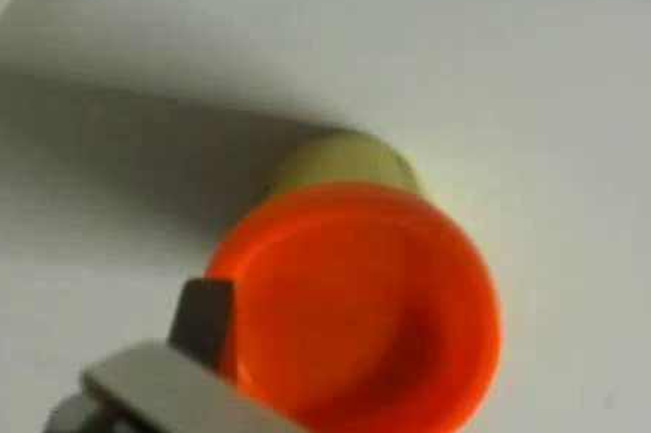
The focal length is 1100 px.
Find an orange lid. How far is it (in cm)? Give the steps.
Pixel: (363, 332)
Edge pixels: (229, 233), (485, 388)
Span in pixels = √((485 - 229)² + (388 - 233)²) = 299 px
Actual span ≈ 4.9 cm
Distance from the camera = focal length × actual span / span in pixels = 1100 × 4.9 / 299 = 18.0 cm
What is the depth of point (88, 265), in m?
0.239
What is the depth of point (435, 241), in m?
0.174
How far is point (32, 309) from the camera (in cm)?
24.1
